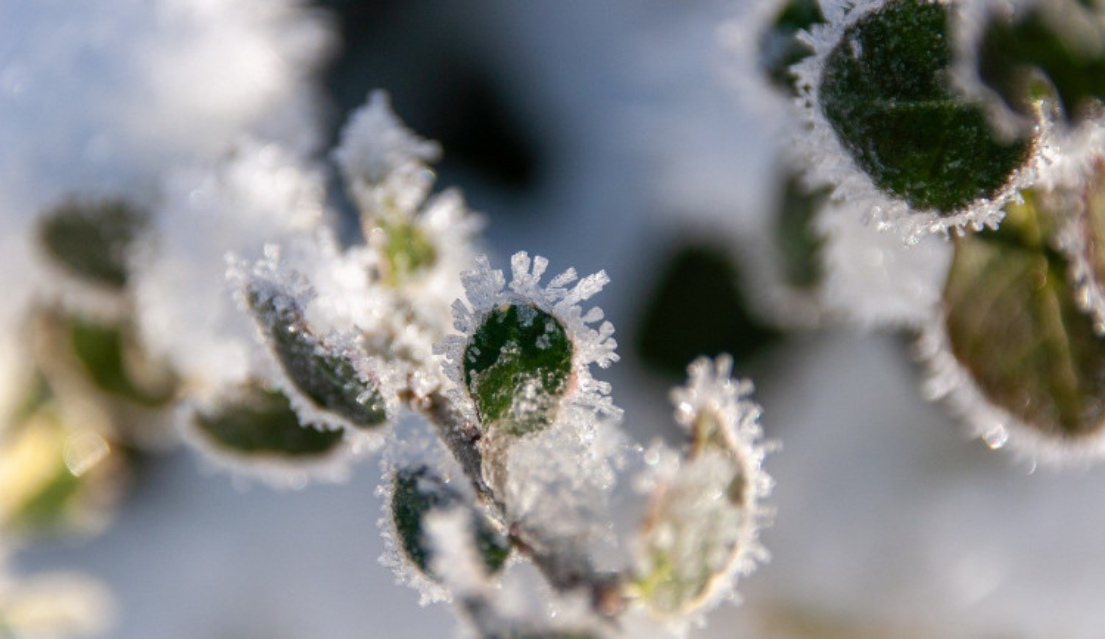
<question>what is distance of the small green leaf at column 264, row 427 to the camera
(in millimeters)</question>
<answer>approximately 172 millimeters</answer>
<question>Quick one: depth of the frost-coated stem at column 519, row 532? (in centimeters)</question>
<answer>approximately 14.0 centimeters</answer>
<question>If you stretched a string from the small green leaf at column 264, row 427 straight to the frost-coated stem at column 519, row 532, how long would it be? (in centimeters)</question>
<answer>approximately 4.1 centimeters</answer>
